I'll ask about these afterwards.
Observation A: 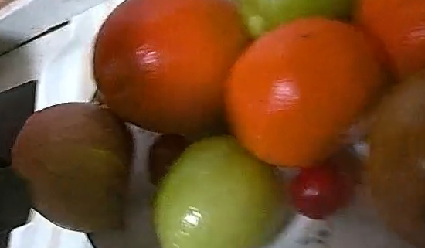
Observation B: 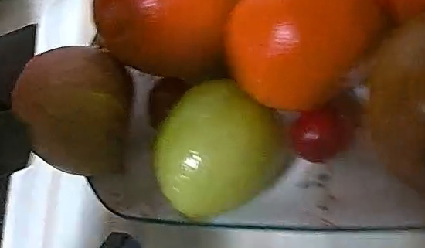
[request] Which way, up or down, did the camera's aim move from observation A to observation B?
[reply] Down
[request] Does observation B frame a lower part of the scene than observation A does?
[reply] Yes
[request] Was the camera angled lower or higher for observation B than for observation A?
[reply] Lower
